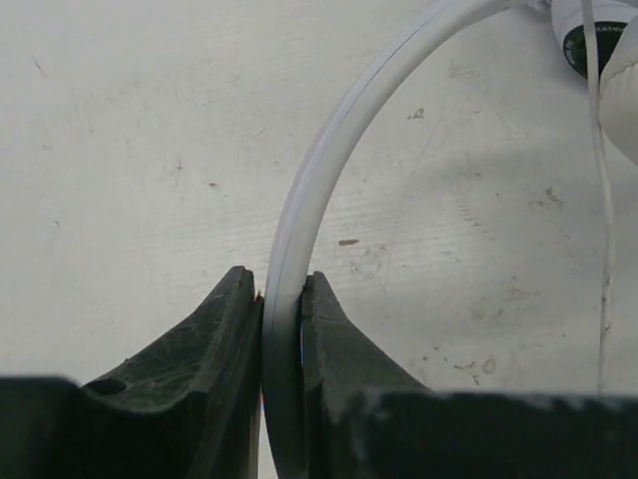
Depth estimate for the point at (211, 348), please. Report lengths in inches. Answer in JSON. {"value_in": 3.6}
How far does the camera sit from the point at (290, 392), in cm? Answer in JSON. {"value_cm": 12.1}
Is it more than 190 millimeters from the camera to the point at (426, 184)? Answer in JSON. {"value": true}
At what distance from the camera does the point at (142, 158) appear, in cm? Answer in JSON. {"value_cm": 38.6}
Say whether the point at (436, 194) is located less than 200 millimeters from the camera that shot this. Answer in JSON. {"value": false}
